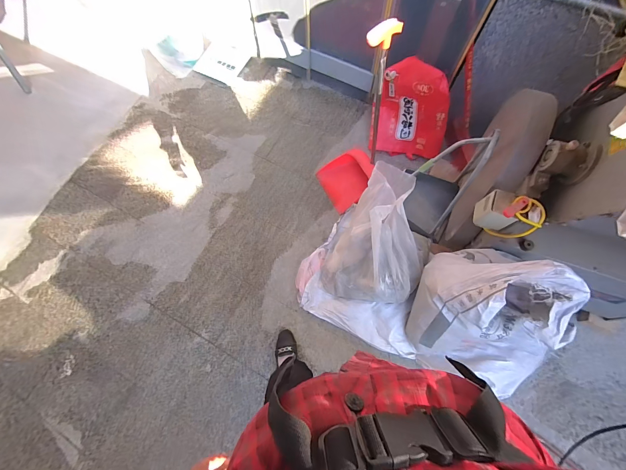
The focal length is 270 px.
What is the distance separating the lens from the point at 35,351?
119.0 cm

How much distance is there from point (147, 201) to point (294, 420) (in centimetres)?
150.8

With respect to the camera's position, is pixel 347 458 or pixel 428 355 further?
pixel 428 355

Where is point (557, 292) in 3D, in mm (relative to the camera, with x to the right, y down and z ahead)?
(589, 138, 649)

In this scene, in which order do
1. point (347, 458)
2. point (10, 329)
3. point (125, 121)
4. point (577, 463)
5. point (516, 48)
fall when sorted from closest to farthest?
point (347, 458)
point (516, 48)
point (577, 463)
point (10, 329)
point (125, 121)

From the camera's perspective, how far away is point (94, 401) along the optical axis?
1.15 meters

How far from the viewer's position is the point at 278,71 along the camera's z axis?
1622 mm

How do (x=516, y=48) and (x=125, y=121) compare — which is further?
(x=125, y=121)

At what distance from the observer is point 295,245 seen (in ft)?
4.29

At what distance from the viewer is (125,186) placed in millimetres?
1421

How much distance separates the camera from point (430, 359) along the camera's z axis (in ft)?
3.68

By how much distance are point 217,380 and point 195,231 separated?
2.275 feet

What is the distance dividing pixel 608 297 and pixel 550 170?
0.72m

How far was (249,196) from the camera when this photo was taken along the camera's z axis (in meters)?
1.40

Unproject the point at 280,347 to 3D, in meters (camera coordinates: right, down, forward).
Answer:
(-0.136, 0.476, 1.134)

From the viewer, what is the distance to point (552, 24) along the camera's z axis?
871 millimetres

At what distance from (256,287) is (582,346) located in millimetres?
1457

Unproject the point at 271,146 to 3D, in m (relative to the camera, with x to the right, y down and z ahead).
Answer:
(-0.228, -0.488, 1.484)

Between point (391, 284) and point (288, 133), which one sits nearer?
point (391, 284)

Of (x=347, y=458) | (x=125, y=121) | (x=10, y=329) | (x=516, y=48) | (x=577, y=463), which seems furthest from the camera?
(x=125, y=121)

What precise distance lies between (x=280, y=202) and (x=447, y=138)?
90.6 cm

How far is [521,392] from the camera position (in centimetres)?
112.7

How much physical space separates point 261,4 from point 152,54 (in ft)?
2.57
